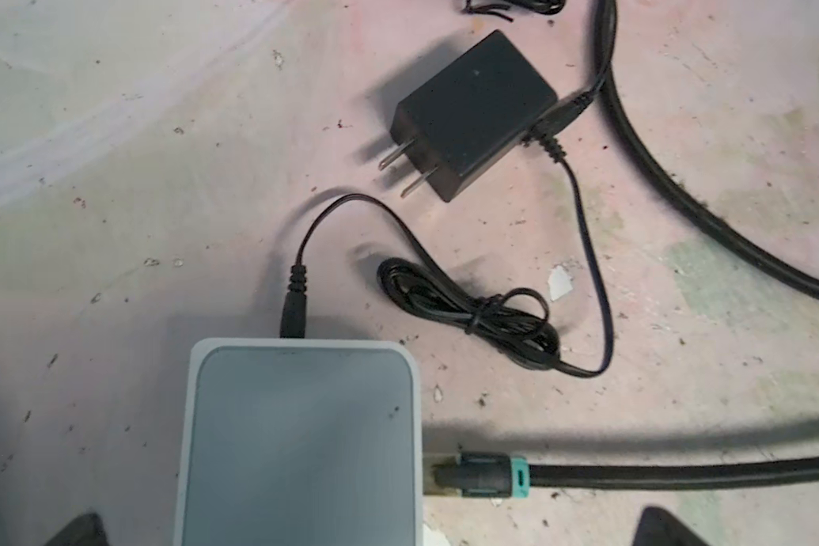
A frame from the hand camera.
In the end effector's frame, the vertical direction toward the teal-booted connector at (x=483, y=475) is down.
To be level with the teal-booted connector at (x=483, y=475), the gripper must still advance 2.0 in.
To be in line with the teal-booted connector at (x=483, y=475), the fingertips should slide 1.4 in right.
